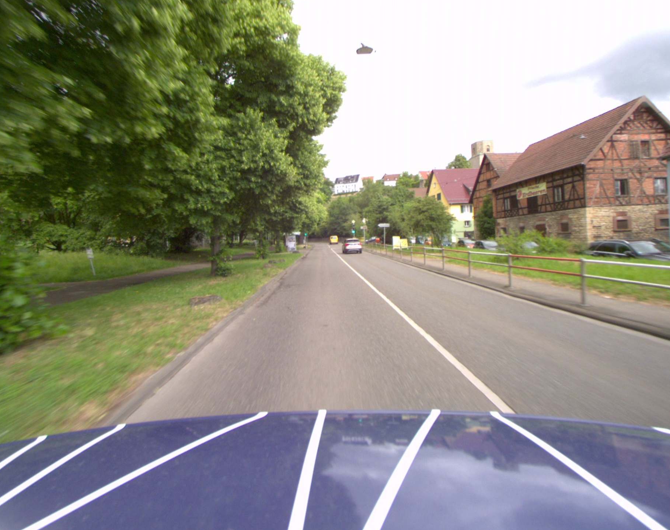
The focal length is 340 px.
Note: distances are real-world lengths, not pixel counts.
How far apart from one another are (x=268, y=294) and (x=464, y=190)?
5808 centimetres

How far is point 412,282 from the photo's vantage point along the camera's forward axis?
1273cm

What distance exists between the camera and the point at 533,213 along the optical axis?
31.5 meters

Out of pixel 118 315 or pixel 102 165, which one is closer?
pixel 102 165

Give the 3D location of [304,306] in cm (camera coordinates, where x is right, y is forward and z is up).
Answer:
(-79, 849, -103)

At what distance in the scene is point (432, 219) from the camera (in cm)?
2381

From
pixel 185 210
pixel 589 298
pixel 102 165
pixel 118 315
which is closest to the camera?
pixel 102 165

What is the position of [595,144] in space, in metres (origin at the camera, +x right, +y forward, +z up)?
(19.63, 25.58, 9.14)

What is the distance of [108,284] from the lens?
1463 cm

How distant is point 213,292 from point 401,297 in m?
5.80

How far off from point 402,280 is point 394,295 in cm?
337

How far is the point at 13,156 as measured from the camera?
3.04m

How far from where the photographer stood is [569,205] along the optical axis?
89.3 ft

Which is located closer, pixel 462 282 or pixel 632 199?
pixel 462 282

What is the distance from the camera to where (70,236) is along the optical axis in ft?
82.2

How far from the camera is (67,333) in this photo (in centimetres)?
591

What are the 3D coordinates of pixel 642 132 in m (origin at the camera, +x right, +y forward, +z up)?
(23.21, 25.70, 10.04)

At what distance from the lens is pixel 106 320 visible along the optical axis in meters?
6.81

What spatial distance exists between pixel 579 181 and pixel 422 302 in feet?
82.5

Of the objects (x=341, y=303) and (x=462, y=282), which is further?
(x=462, y=282)

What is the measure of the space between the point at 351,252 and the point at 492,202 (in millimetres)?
18222

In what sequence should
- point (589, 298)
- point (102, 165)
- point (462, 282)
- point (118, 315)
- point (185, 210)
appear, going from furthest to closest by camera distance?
point (462, 282)
point (185, 210)
point (589, 298)
point (118, 315)
point (102, 165)

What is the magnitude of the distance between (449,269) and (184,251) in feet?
84.1
